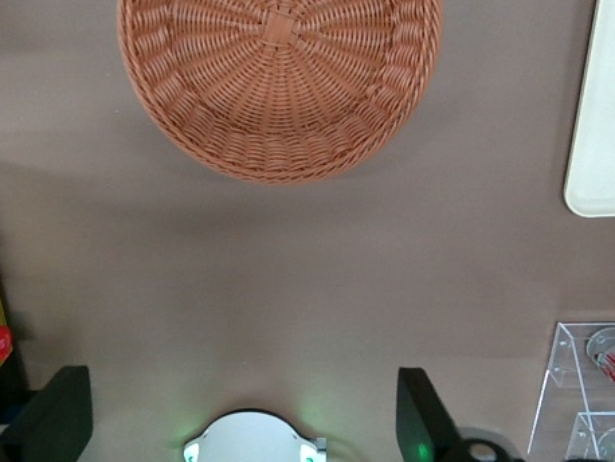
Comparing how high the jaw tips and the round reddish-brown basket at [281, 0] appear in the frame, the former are lower.
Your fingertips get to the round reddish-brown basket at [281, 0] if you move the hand 0.9cm right, 19.4cm up and 37.5cm forward.
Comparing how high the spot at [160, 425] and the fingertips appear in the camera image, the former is lower.
